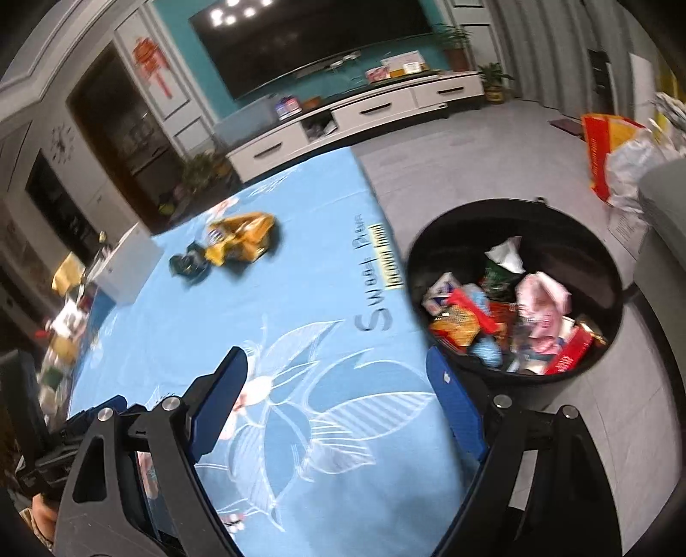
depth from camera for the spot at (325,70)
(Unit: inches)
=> 64.7in.
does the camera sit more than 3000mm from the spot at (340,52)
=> Nope.
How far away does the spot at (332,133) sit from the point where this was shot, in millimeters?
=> 1794mm.
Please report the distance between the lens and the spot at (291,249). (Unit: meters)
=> 0.369m.
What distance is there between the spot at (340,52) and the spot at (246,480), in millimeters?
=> 2367mm.
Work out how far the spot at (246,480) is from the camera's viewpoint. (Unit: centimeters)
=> 16.8cm.
